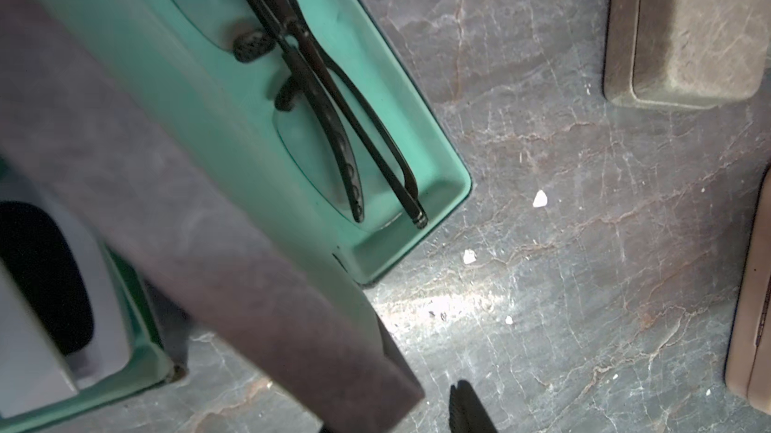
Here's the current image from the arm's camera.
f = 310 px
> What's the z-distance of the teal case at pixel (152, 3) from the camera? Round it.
It's 10 centimetres away.
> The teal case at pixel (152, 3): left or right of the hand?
I'd say left.
